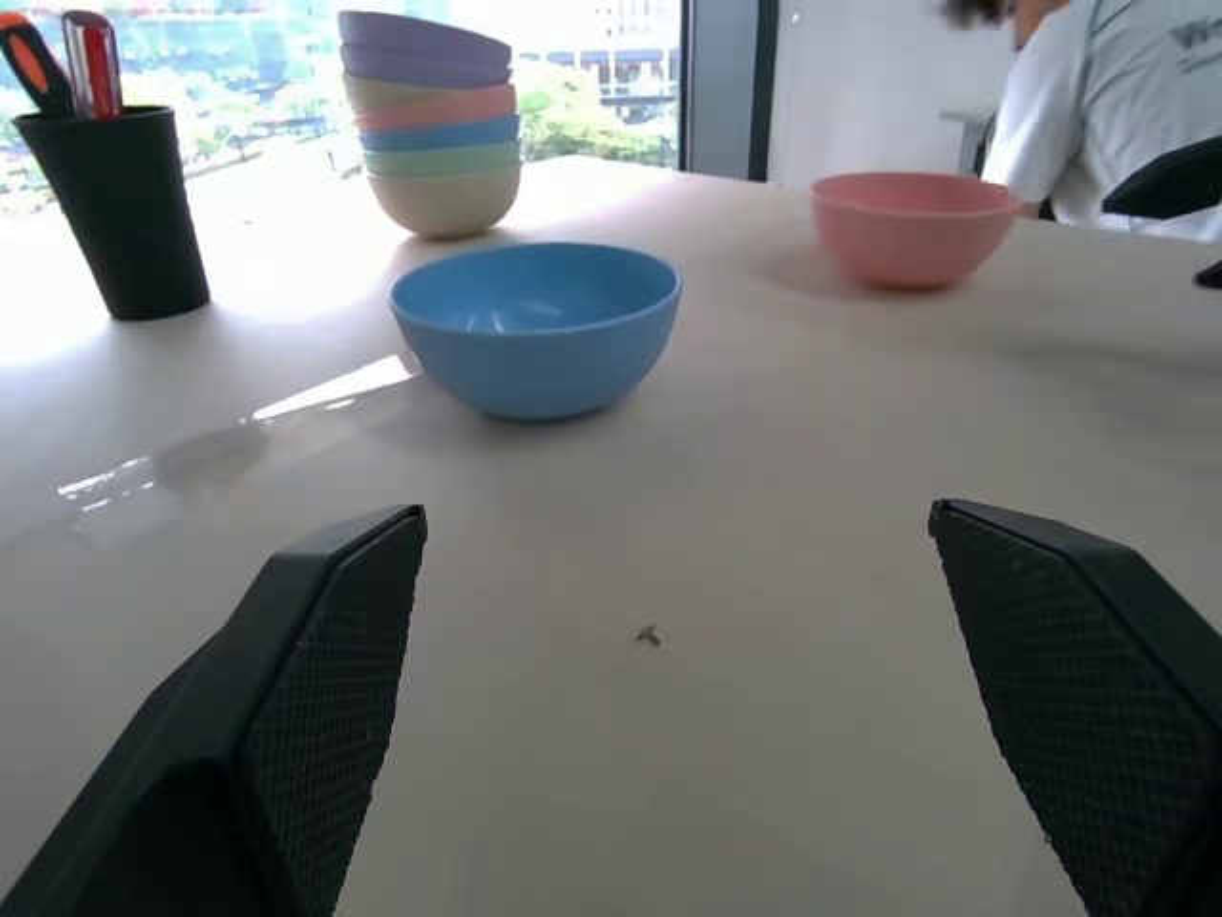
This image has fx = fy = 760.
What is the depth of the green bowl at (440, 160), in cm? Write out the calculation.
Real span ≈ 11.9 cm
Opposite edges: (367, 166), (518, 155)
Apparent span = √((518 − 367)² + (166 − 155)²) = 151 px
Depth = focal length × real span ÷ apparent span = 760 × 11.9 ÷ 151 = 59.9 cm
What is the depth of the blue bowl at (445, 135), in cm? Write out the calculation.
Real span ≈ 12.0 cm
Opposite edges: (364, 145), (518, 127)
Apparent span = √((518 − 364)² + (145 − 127)²) = 155 px
Depth = focal length × real span ÷ apparent span = 760 × 12.0 ÷ 155 = 58.8 cm
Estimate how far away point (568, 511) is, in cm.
28.5
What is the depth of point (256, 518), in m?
0.30
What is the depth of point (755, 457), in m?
0.31
